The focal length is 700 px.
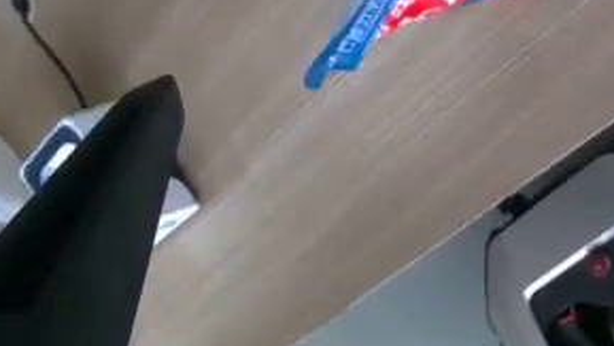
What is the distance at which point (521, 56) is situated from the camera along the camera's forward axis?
1.346 feet

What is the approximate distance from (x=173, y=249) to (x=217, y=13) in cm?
21.4

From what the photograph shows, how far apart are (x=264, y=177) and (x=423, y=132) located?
0.145 m

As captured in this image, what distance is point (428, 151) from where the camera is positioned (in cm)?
46.3

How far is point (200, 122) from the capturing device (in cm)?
57.4

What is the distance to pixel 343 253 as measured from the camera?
0.526 meters

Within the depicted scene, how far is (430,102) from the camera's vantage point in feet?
1.486

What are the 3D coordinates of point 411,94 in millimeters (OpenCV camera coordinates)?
(71, -53, 459)

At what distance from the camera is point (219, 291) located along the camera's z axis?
0.609 m

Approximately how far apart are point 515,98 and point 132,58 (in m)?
0.330

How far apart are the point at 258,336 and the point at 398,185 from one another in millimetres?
199

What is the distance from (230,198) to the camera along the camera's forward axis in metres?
0.575

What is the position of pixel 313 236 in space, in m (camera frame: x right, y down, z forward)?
(0.007, 0.048, 0.538)

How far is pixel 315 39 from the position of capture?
1.611ft

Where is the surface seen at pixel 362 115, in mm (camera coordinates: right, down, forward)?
(40, -40, 485)

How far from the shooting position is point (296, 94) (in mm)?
513
